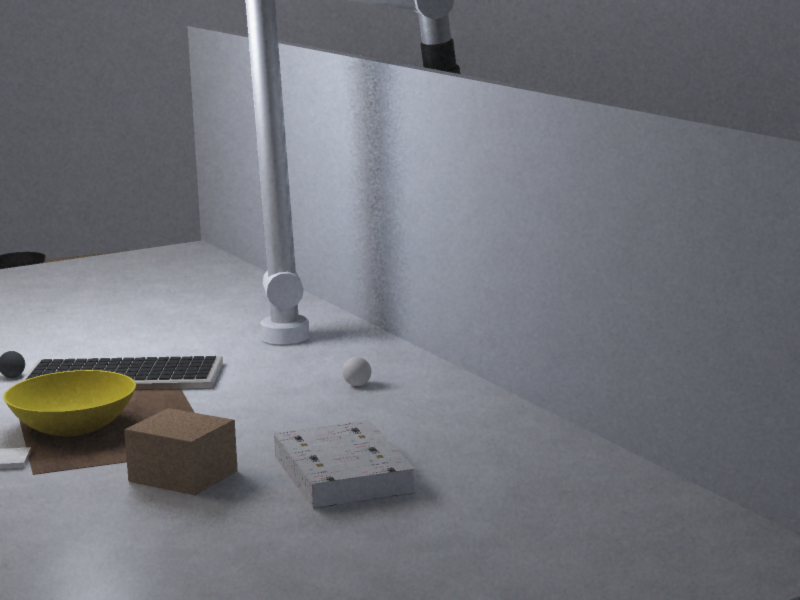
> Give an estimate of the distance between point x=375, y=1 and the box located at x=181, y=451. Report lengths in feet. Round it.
3 ft
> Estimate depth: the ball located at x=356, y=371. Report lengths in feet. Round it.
8 ft
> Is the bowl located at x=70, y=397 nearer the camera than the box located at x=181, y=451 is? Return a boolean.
false
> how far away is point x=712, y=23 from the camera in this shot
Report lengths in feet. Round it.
14 ft
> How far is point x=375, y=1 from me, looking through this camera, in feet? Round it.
8 ft
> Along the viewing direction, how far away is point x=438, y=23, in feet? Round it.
8 ft
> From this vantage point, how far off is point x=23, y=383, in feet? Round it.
8 ft
